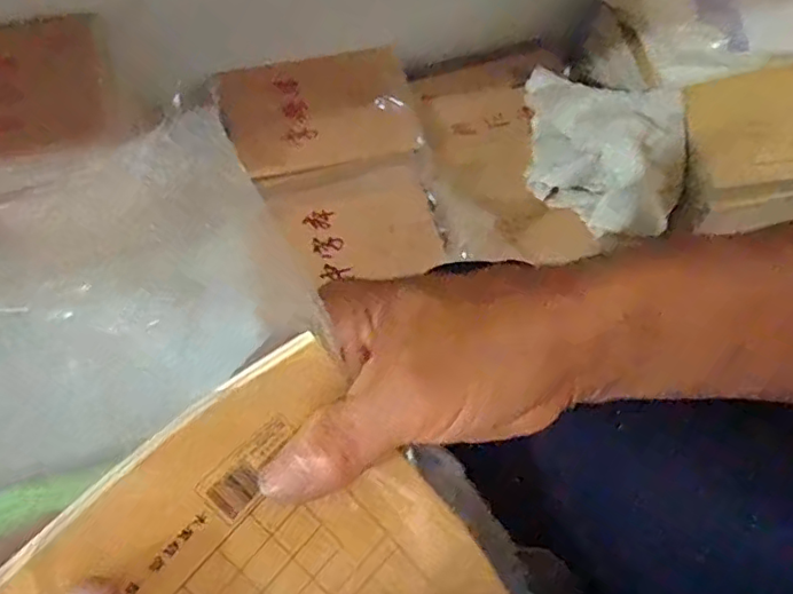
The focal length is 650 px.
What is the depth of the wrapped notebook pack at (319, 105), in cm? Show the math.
Endpoints: (225, 124), (409, 90)
Real size: about 19.2 cm
Size in the image = sqrt((409 - 225)^2 + (124 - 90)^2) = 187 px
Depth = focal length * real size / size in the image = 650 * 19.2 / 187 = 66.7 cm
